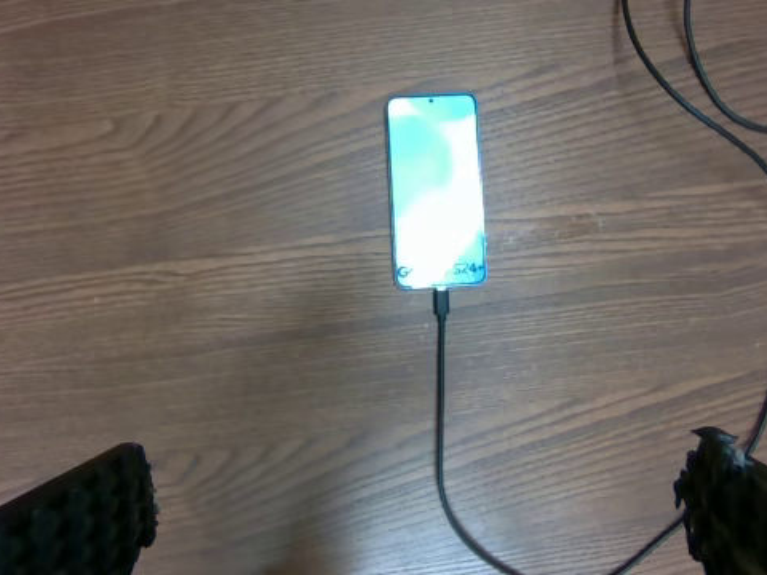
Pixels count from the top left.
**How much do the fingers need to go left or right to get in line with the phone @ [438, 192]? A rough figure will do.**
Maybe 0.03 metres to the right.

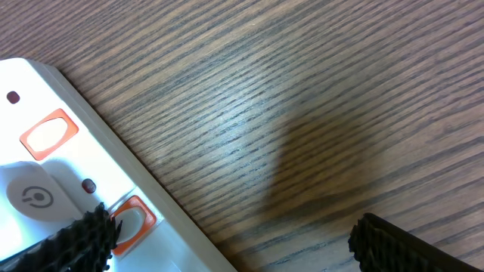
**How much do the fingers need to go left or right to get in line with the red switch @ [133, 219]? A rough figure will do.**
Maybe 0.05 metres to the left.

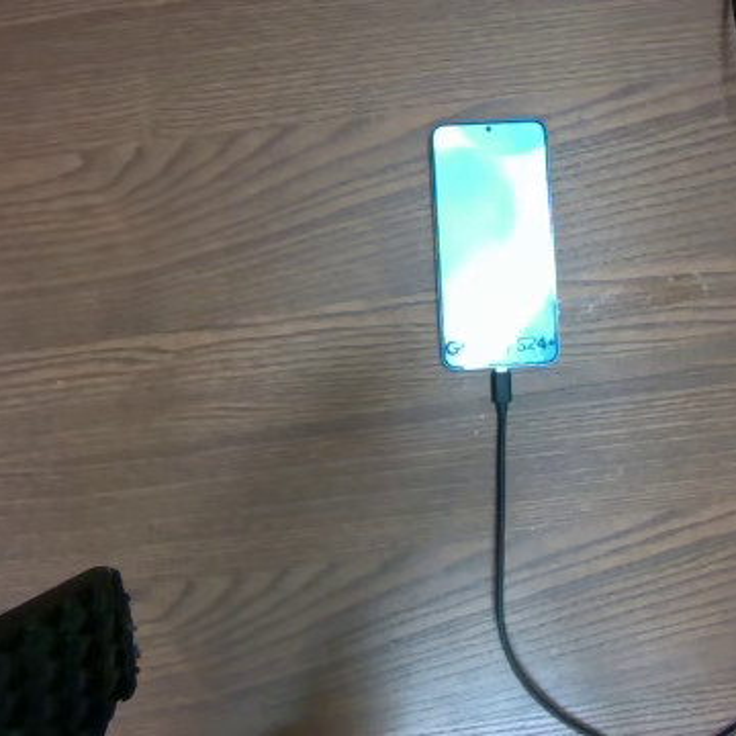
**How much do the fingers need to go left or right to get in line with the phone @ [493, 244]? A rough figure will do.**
Maybe 0.03 metres to the right.

